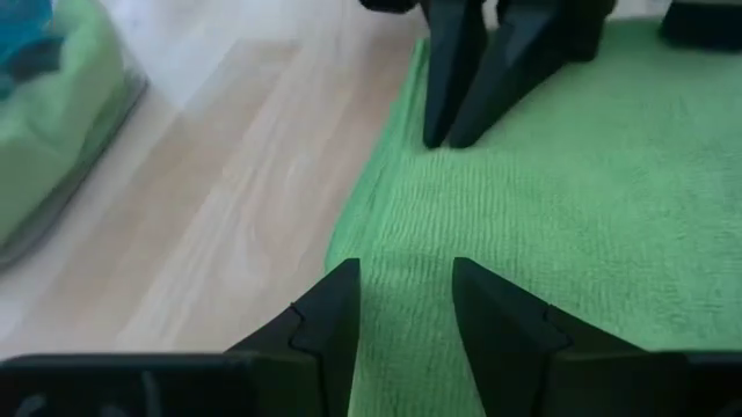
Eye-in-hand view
In the wrist camera image, what side-to-side and up-down translation aligns the tool tip with the lime green towel at (588, 202), in millimeters?
Answer:
You'd go 68 millimeters right and 12 millimeters up.
Along the gripper's forward direction, how far do the fingertips have left to the lime green towel at (588, 202), in millimeters?
Answer:
32 millimeters in the pointing direction.
